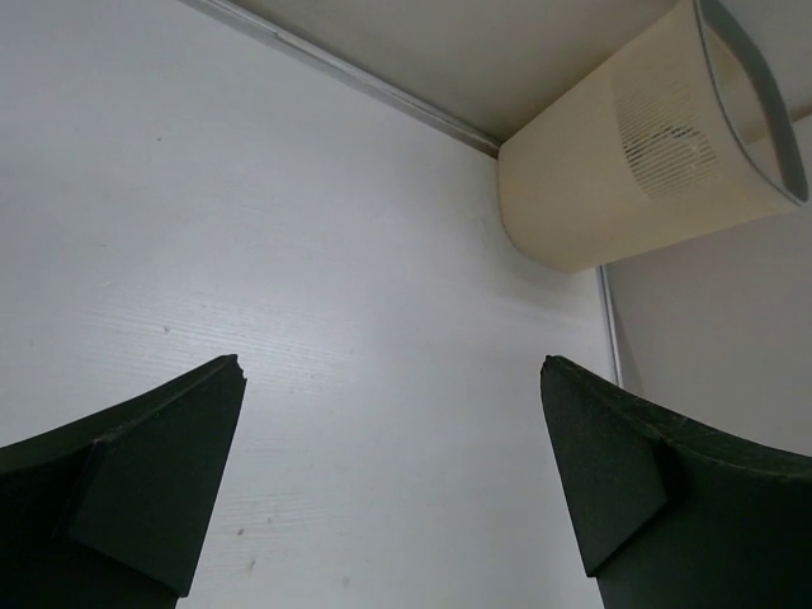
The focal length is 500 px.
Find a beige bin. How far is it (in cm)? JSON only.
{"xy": [669, 146], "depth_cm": 51.5}
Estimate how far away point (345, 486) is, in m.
0.459
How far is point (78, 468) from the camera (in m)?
0.078
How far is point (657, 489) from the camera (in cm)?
7.9
